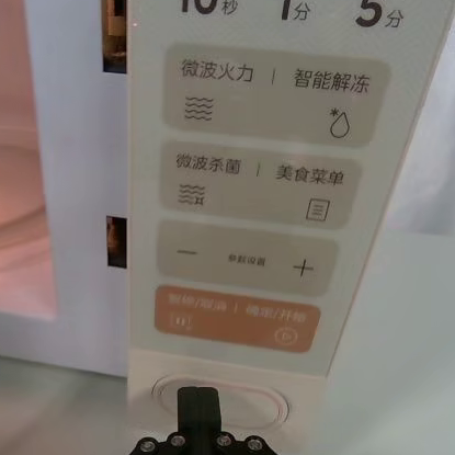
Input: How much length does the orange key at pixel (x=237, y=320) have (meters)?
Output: About 0.058 meters.
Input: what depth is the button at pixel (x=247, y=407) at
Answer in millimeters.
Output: Its depth is about 180 millimeters.
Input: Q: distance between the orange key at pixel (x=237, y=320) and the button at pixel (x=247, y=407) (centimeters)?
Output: About 4.7 centimeters.
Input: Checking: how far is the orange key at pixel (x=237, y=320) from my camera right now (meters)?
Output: It's roughly 0.156 meters from the lens.
